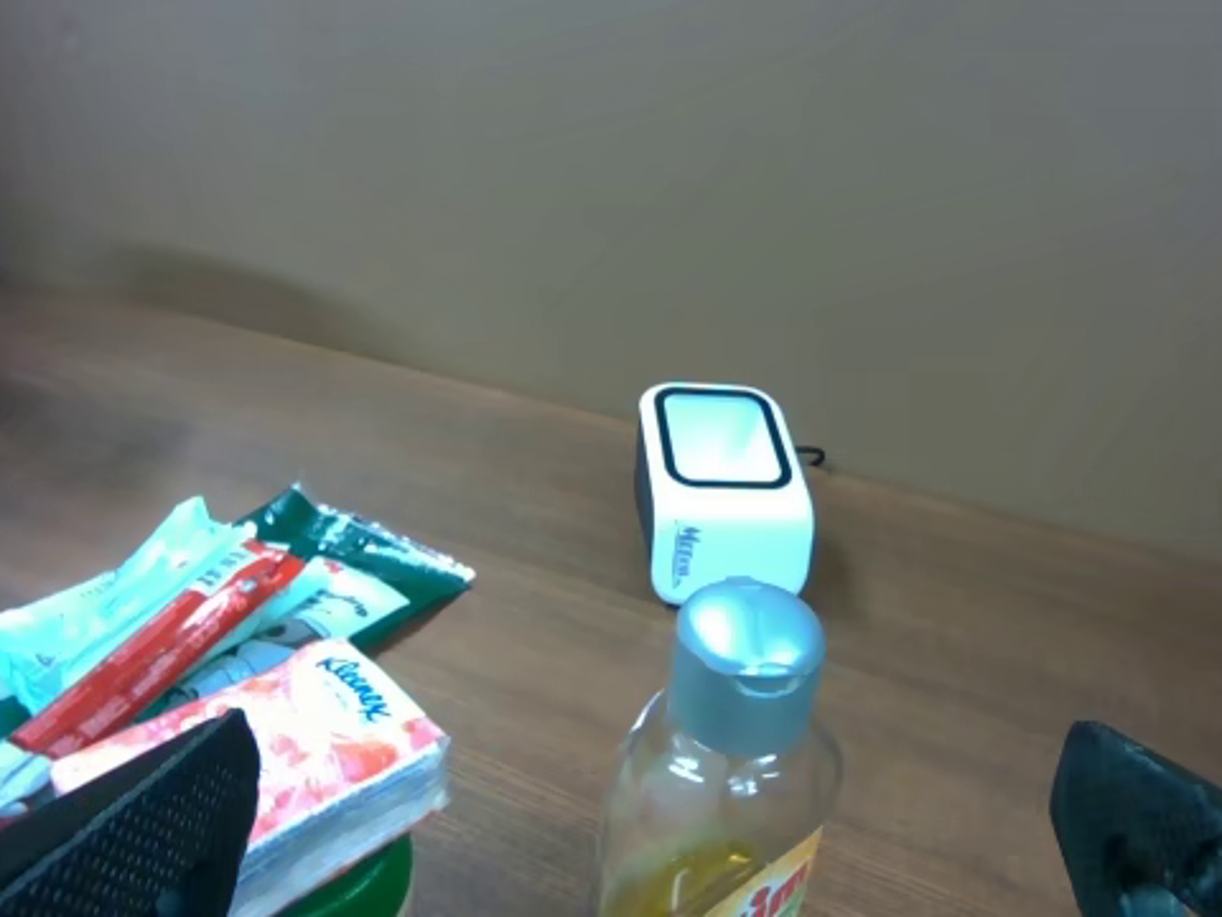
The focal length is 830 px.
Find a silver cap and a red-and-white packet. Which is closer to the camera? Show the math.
Silver cap: pixel (752, 648), depth ~ 16.7 cm
Red-and-white packet: pixel (131, 678), depth ~ 30.8 cm
Compare the depths: 16.7 < 30.8
Closer to the camera: silver cap
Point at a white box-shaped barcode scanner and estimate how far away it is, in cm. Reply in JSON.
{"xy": [724, 500], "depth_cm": 44.5}
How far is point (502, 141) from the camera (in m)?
0.640
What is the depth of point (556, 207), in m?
0.644
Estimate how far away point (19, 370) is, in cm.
65.5
